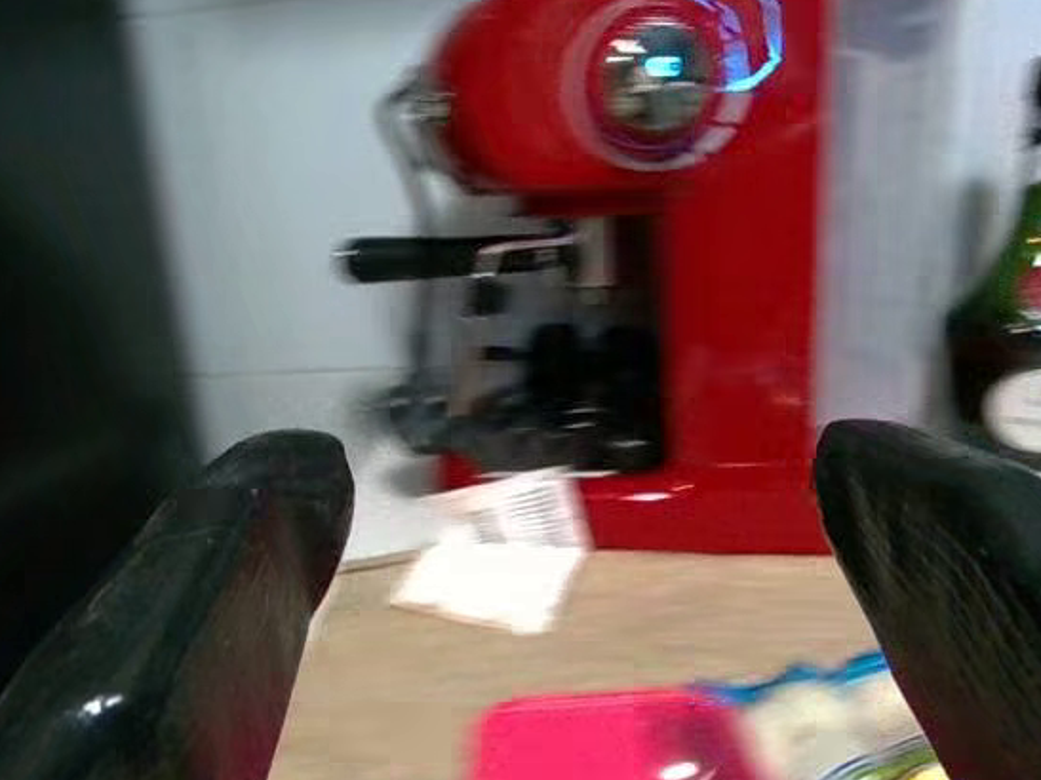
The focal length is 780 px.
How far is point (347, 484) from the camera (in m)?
0.098
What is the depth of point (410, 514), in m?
0.420
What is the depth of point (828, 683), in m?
0.225
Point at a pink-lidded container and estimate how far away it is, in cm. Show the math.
Position in the image: (628, 756)
Edge pixels: (474, 756), (748, 756)
Apparent span = 748 - 474 = 274 px
Actual span ≈ 6.2 cm
Distance from the camera = focal length * actual span / apparent span = 780 * 6.2 / 274 = 17.6 cm
